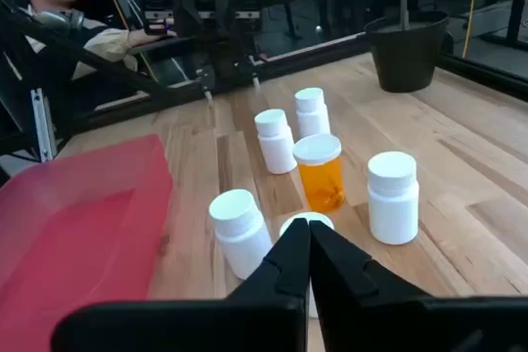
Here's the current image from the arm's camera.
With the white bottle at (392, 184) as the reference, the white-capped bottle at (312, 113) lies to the left in the picture.
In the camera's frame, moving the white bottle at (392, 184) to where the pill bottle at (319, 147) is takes 0.046 m to the left, 0.033 m up and 0.063 m forward.
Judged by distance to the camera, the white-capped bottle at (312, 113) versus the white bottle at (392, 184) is farther.
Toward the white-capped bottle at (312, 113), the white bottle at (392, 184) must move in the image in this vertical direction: up.
